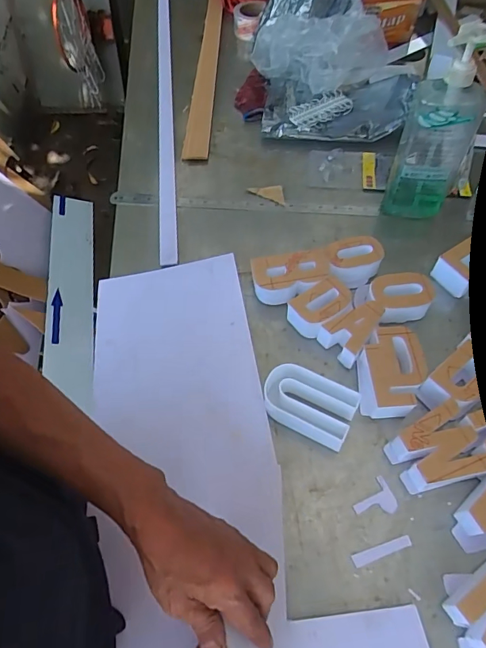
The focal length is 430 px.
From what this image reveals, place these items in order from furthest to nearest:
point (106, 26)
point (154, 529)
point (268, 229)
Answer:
1. point (106, 26)
2. point (268, 229)
3. point (154, 529)

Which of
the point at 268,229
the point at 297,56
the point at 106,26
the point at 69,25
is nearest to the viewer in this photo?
the point at 268,229

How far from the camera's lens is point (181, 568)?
34.7cm

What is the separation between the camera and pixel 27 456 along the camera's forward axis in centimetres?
34.6

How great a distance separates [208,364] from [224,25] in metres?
0.959

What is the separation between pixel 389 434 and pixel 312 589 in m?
0.192

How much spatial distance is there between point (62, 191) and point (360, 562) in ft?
5.947

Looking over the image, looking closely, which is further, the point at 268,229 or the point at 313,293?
the point at 268,229

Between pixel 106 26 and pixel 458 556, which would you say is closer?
pixel 458 556

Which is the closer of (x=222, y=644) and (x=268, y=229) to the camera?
(x=222, y=644)

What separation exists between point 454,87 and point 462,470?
46.9cm

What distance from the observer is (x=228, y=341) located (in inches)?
23.96

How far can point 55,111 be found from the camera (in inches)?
82.03

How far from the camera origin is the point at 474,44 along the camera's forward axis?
49.5 centimetres

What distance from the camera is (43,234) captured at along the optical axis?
1607 mm

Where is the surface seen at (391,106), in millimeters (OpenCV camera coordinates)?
(297, -436, 827)

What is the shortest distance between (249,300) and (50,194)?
1.476 meters

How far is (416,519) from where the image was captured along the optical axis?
48.7 centimetres

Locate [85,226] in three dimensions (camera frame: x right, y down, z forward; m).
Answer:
(-0.634, -0.399, 1.726)

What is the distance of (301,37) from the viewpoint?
2.634ft

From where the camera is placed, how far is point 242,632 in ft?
1.221

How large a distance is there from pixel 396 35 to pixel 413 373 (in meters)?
0.913

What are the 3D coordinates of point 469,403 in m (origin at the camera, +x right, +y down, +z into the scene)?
(0.267, 0.093, 0.506)
